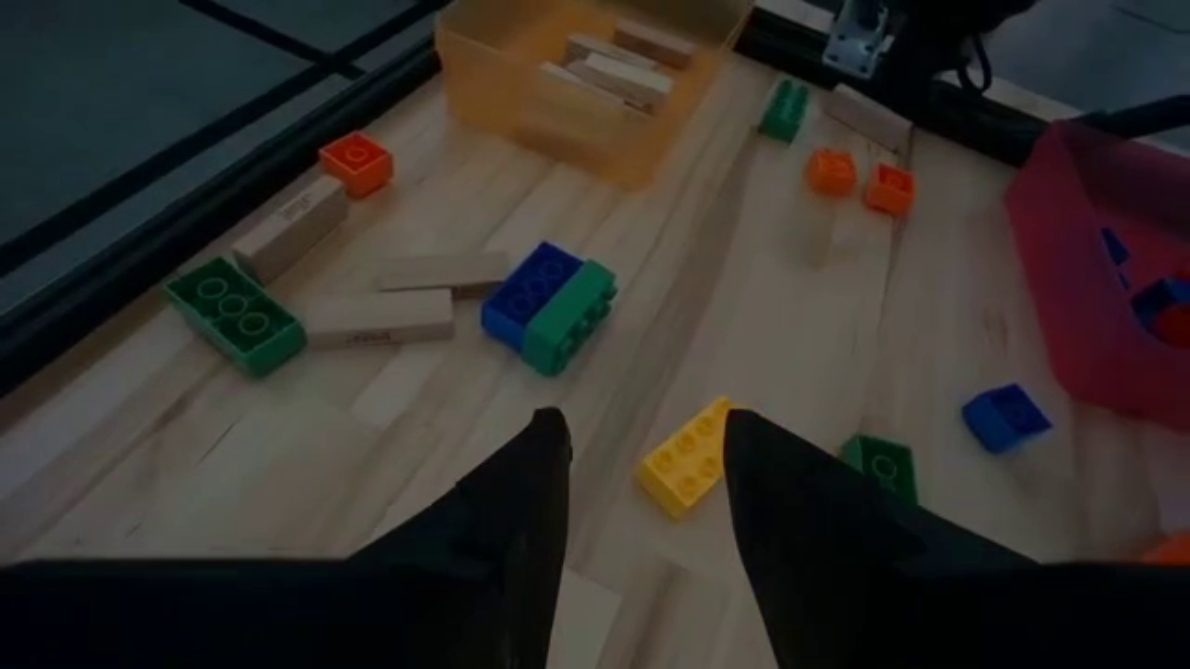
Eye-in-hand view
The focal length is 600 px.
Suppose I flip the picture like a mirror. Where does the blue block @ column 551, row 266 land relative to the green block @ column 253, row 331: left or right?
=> Left
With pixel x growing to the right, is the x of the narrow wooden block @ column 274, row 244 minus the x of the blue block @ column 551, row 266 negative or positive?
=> Negative
